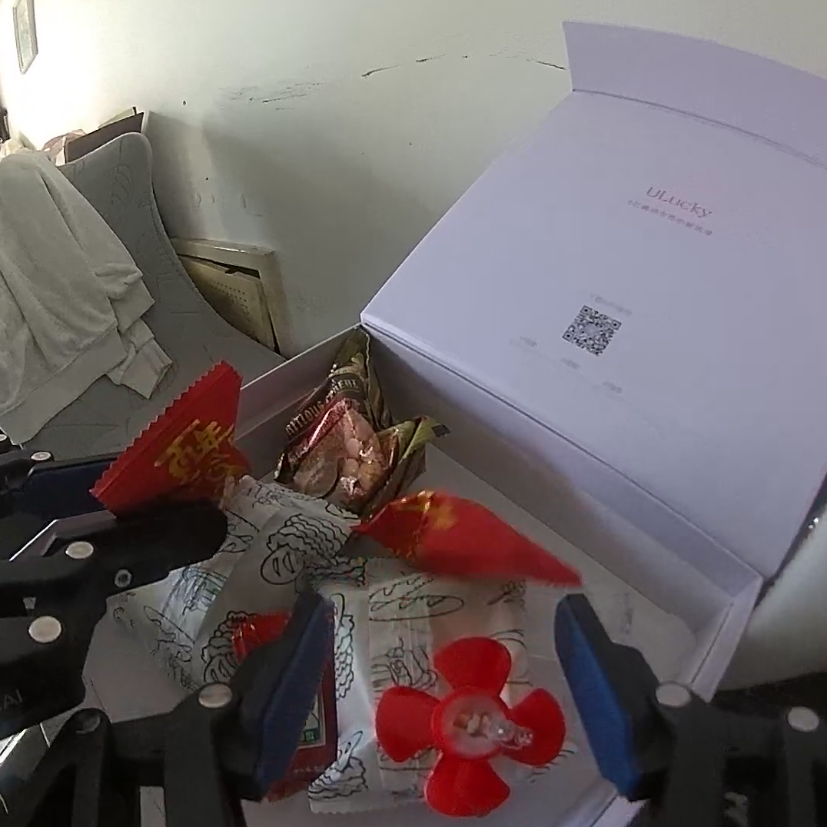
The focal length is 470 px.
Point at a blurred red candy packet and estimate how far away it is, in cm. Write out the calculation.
Position in the image: (470, 538)
Endpoints: (460, 579), (483, 505)
Size in the image = √((483 − 460)² + (579 − 505)²) = 77 px
Physical size ≈ 2.6 cm
Depth = focal length × physical size ÷ size in the image = 470 × 2.6 ÷ 77 = 15.9 cm
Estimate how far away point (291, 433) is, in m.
0.20
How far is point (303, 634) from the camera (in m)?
0.10
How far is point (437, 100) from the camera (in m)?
0.36
